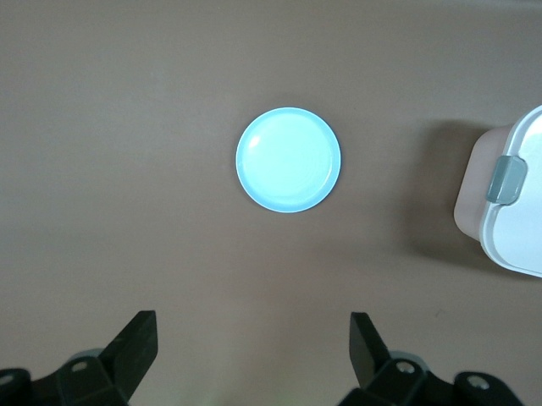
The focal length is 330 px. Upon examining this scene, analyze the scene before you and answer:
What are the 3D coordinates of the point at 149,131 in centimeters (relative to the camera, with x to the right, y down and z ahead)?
(-22.9, -13.9, 60.4)

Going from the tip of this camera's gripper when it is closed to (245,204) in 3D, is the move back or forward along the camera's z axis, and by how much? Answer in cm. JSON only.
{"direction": "forward", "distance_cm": 45.3}

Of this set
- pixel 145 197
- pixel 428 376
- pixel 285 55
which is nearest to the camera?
pixel 428 376

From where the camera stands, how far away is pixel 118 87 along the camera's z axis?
594mm

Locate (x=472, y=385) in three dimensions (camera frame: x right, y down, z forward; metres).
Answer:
(0.058, 0.052, 0.095)

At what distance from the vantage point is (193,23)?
0.57 metres

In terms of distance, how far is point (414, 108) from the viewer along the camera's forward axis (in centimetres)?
58.1

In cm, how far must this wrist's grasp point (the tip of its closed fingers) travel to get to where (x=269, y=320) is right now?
51.2

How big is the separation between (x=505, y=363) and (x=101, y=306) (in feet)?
2.67

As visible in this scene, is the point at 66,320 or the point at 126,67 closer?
the point at 126,67

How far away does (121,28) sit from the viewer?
57.9 centimetres

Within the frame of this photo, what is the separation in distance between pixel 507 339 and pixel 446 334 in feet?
0.39

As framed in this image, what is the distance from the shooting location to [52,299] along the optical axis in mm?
659

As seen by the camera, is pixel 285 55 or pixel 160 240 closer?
pixel 285 55

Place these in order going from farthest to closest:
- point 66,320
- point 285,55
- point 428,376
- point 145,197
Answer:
1. point 66,320
2. point 145,197
3. point 285,55
4. point 428,376

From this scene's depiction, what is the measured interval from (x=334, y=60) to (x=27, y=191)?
0.63 metres

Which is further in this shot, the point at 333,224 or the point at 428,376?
the point at 333,224

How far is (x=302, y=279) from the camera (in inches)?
24.99

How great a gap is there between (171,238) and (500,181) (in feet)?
1.80

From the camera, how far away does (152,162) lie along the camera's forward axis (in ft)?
2.01

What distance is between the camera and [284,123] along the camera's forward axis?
582 millimetres

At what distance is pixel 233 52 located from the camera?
1.896 ft

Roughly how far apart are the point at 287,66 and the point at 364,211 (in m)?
0.30

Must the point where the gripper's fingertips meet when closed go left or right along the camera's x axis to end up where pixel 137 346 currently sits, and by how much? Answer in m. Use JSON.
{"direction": "left", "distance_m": 0.044}

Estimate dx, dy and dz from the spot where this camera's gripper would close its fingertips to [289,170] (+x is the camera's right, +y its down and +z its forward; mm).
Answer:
(38, -128, 432)

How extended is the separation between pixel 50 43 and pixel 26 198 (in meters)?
0.29

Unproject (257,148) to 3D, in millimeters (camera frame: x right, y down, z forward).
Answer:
(-30, -105, 591)
